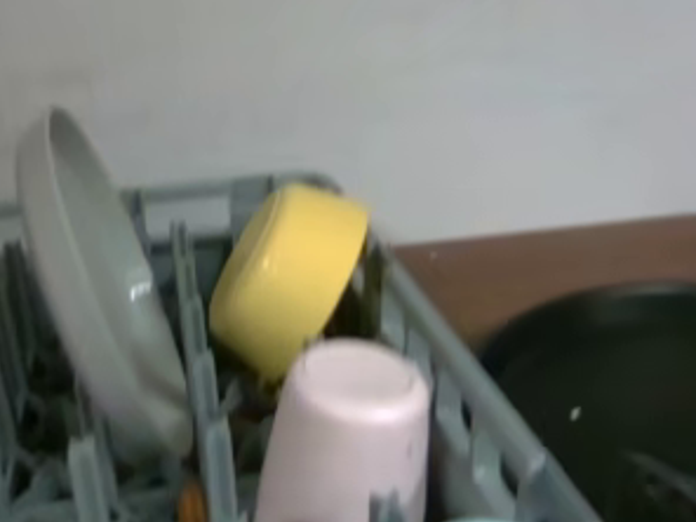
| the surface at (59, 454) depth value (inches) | 15.9 |
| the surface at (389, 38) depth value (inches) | 23.8 |
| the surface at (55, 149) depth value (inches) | 14.1 |
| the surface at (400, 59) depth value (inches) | 24.2 |
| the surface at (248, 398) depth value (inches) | 17.6 |
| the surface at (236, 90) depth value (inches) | 23.3 |
